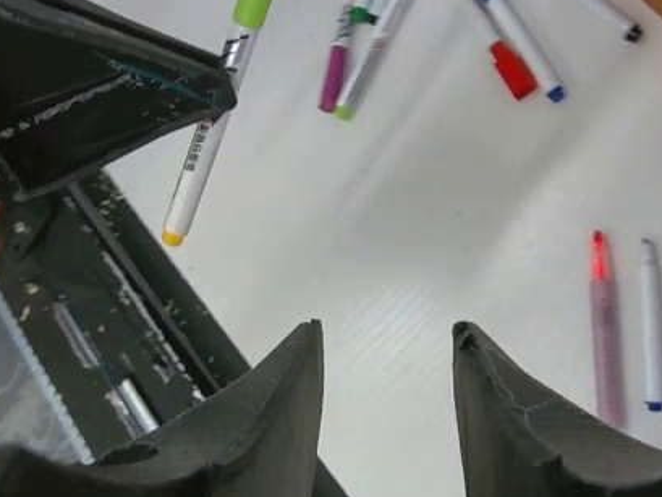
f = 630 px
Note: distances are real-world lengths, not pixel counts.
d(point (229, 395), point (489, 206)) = 0.273 m.
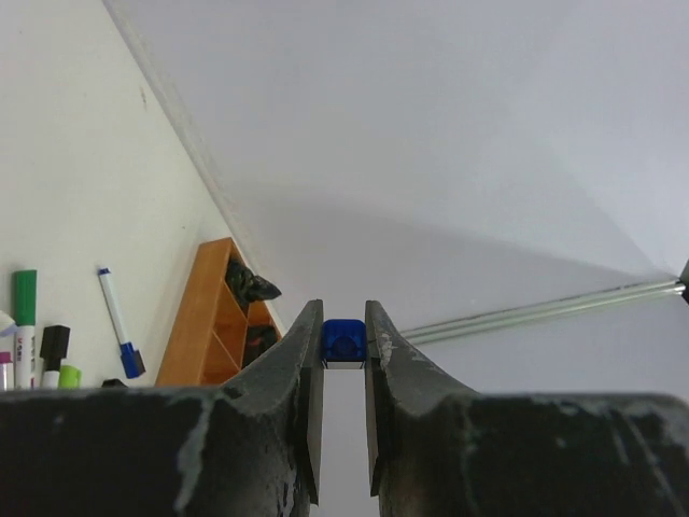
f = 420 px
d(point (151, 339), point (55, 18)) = 0.322 m.
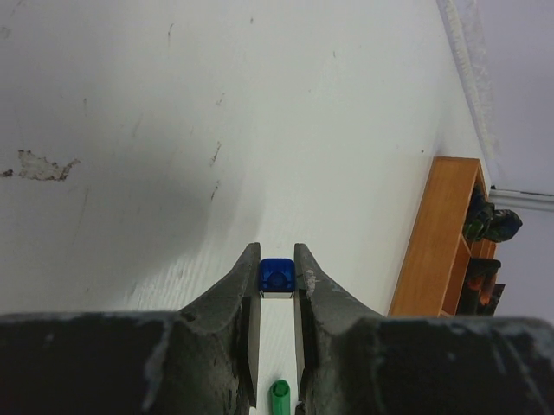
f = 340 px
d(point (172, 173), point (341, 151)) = 0.132 m.
